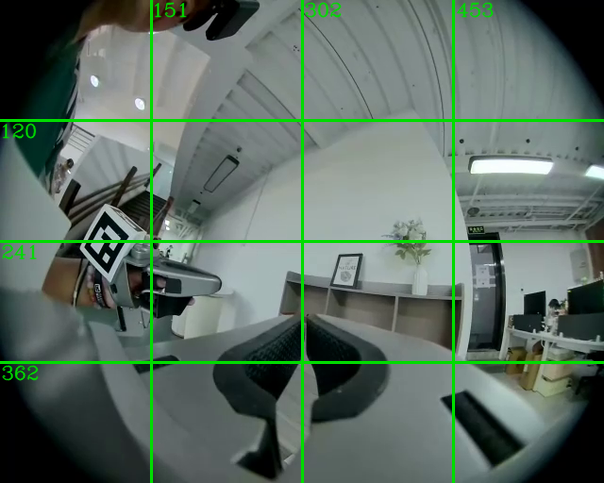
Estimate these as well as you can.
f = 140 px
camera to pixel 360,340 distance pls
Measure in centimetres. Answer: ~7 centimeters
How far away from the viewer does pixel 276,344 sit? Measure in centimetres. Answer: ~7 centimeters
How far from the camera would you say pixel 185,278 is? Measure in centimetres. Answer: ~15 centimeters
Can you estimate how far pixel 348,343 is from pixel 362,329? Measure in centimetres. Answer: ~2 centimeters
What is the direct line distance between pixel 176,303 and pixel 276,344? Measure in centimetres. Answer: ~18 centimeters
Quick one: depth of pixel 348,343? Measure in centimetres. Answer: ~6 centimeters
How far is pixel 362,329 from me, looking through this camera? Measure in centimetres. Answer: ~8 centimeters
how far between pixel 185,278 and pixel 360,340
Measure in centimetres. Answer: ~20 centimeters
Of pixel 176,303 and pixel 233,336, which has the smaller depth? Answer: Pixel 233,336
